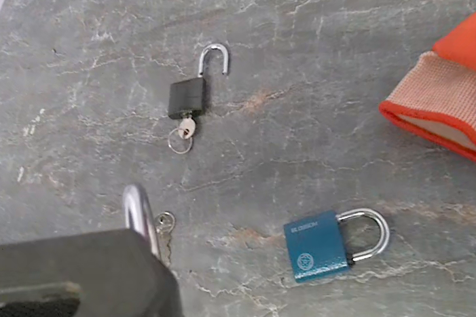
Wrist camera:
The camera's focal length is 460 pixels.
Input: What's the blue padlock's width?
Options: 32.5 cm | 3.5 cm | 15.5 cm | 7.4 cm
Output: 3.5 cm
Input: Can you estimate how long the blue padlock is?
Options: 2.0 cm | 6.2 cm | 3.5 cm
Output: 6.2 cm
